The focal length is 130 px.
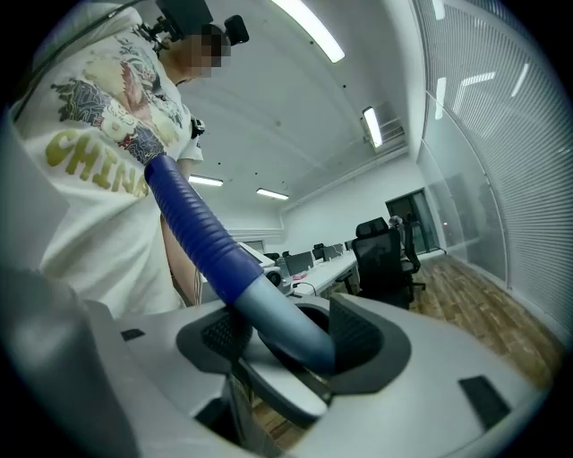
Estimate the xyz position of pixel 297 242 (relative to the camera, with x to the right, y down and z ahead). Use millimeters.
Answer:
(341, 518, 5539)

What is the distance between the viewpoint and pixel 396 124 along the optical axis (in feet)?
7.862

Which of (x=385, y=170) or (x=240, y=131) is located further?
(x=385, y=170)

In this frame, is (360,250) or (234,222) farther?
(234,222)

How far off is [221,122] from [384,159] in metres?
4.244

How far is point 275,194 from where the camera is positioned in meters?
4.159

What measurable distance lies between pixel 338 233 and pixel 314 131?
321.3 cm

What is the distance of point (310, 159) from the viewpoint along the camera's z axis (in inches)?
146.71

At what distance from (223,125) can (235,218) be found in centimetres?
288.2

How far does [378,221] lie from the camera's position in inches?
54.06

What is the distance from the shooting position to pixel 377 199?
12.092ft

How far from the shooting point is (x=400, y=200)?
339.0cm

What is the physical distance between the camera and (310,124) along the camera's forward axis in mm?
2650

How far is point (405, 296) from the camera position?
0.937 m

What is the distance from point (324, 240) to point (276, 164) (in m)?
3.027

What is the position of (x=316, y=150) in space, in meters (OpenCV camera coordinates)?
(0.776, -2.287, 3.518)

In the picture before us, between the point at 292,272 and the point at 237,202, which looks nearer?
the point at 292,272
